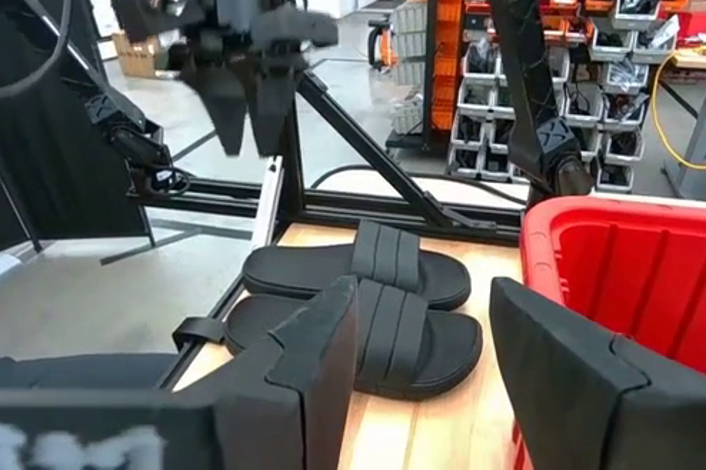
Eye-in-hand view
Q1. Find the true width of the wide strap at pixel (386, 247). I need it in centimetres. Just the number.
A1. 7.4

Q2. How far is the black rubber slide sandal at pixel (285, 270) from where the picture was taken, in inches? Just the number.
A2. 21.0

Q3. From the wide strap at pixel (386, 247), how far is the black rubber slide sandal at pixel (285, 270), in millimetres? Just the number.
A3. 121

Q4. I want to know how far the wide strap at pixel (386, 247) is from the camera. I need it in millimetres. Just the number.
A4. 522

